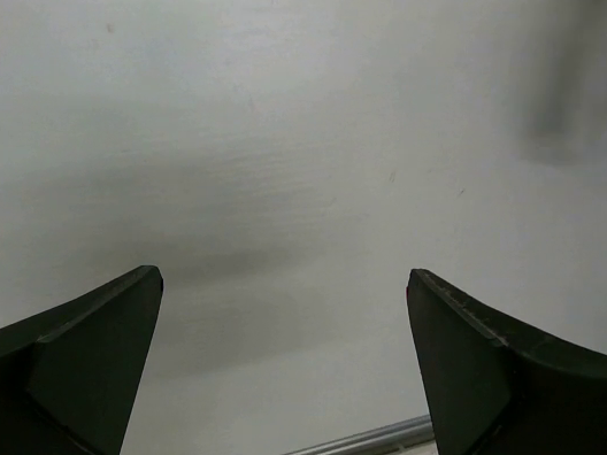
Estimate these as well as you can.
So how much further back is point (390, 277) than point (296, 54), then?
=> 6.8 centimetres.
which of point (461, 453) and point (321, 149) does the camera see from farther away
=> Point (321, 149).
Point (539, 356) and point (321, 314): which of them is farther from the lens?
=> Point (321, 314).
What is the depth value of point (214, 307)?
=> 27.1 centimetres.
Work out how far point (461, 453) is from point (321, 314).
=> 19.7 centimetres.
